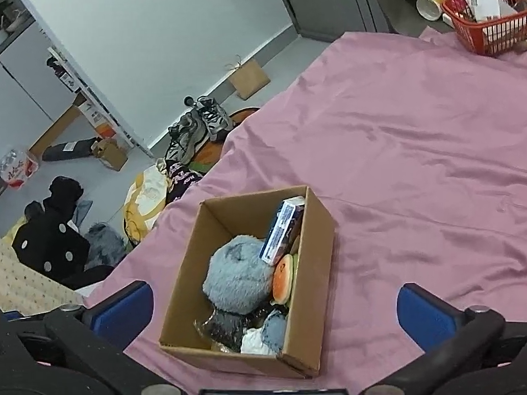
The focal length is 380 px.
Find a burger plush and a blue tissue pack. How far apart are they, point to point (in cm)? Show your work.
Burger plush: pixel (282, 278), depth ≈ 39.2 cm
Blue tissue pack: pixel (281, 232), depth ≈ 40.8 cm
Gap in the image plane ≈ 4.7 cm
Depth gap = 40.8 - 39.2 = 1.6 cm
Distance = sqrt(gap in the image plane^2 + depth gap^2) = sqrt(4.7^2 + 1.6^2) = 5.0 cm
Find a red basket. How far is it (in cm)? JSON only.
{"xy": [498, 23], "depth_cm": 50.7}
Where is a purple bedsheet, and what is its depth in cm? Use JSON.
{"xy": [468, 173], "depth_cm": 44.3}
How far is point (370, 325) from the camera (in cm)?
38.7
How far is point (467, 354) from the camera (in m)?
0.067
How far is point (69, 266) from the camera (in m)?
1.285
